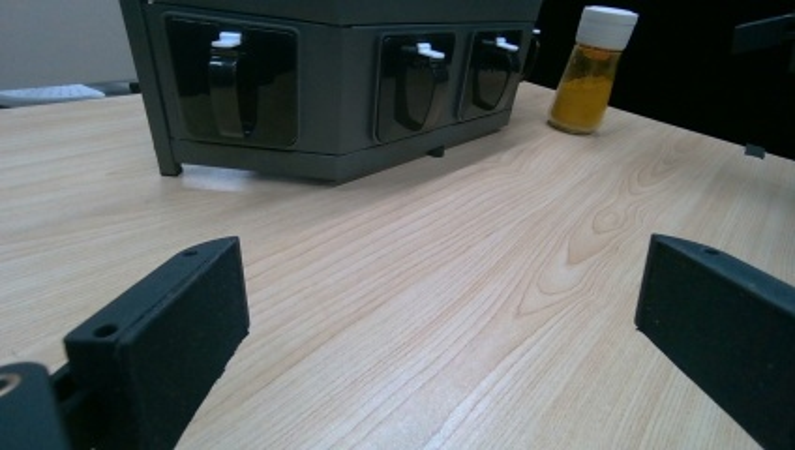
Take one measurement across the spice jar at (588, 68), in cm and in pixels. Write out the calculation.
True size ~ 5.6 cm
Endpoints: (569, 62), (614, 76)
Size in the image = sqrt((614 - 569)**2 + (76 - 62)**2) = 47 px
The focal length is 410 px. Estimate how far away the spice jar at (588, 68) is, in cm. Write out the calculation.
Depth = focal length * true size / size in the image = 410 * 5.6 / 47 = 48.9 cm
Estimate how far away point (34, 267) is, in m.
0.23
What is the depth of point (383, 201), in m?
0.33
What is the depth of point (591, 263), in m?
0.29
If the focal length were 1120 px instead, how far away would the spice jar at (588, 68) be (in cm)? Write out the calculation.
Depth = focal length * true size / size in the image = 1120 * 5.6 / 47 = 133.4 cm
